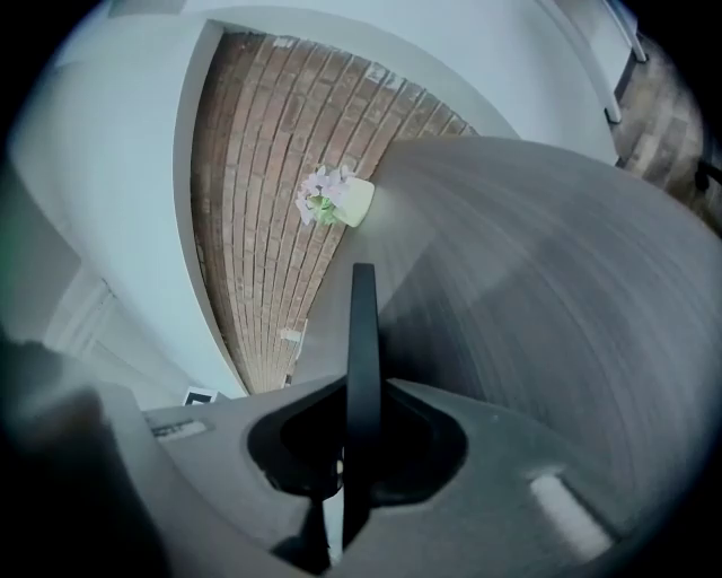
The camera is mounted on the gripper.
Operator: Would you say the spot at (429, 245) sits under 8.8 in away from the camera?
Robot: Yes
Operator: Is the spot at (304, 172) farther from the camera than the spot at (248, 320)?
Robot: No
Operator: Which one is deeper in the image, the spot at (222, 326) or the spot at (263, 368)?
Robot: The spot at (263, 368) lies farther out.
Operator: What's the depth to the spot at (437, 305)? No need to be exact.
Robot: That's 4 in.
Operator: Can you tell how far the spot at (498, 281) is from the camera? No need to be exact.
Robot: 3 in or so.
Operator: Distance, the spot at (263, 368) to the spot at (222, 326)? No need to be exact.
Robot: Straight line: 38 in.
